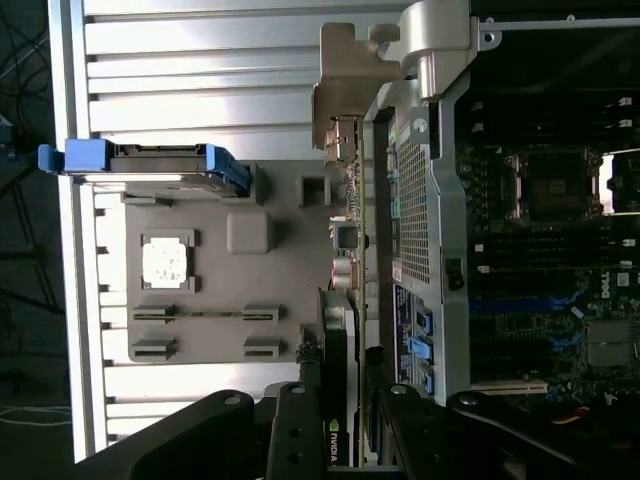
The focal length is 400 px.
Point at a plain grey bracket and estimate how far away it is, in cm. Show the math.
Location: (145, 349)
Endpoints: (132, 350), (176, 350)
Size in pixels = 176 - 132 = 44 px
Actual size ≈ 4.1 cm
Distance from the camera = focal length × actual size / size in pixels = 400 × 4.1 / 44 = 37.3 cm
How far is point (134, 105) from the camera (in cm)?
40.7
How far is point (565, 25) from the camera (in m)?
0.239
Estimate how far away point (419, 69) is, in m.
0.250
